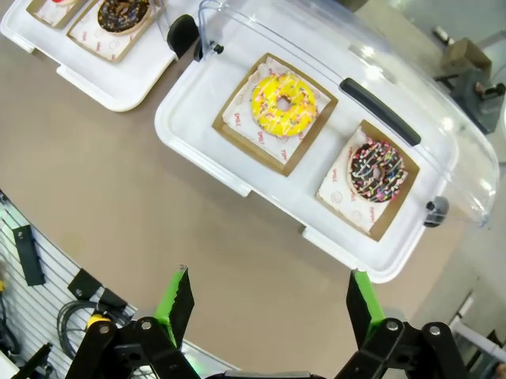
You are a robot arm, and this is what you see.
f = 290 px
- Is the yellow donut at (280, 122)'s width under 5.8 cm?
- no
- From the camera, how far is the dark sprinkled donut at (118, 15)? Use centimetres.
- 36.8 cm
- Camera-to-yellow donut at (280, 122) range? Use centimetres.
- 39.3 cm
